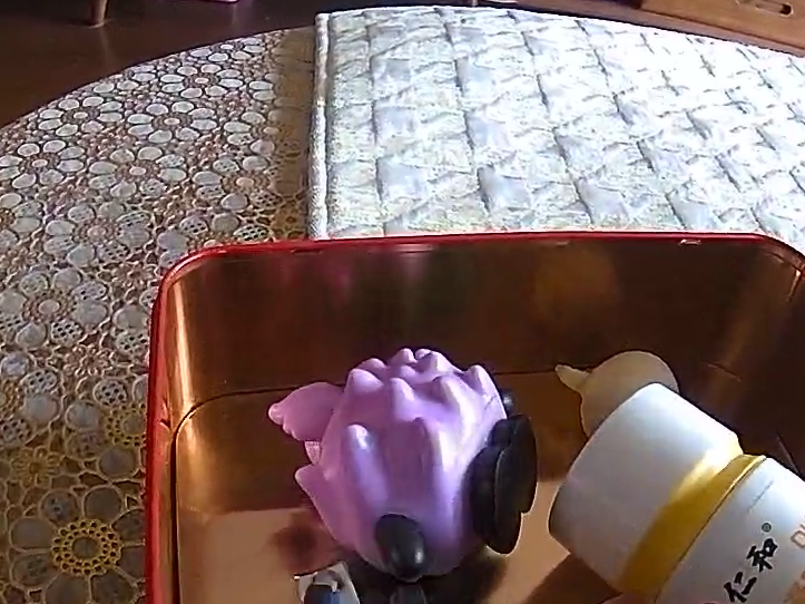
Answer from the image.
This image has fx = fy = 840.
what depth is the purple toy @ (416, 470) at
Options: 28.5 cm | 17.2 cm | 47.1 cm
17.2 cm

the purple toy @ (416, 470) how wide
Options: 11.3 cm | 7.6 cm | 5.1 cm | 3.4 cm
5.1 cm

